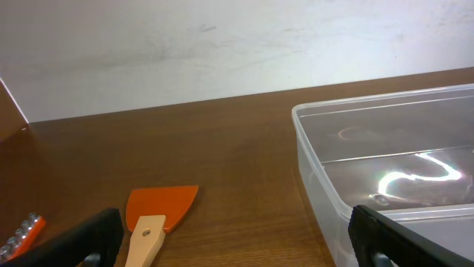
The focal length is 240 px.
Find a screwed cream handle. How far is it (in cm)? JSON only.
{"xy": [147, 238], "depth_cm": 26.9}
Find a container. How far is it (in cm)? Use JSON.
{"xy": [386, 144], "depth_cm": 35.1}
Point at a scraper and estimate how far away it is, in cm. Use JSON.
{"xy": [158, 205], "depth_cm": 31.2}
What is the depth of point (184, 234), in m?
0.288
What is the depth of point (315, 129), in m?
0.337
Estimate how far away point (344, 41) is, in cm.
56.3
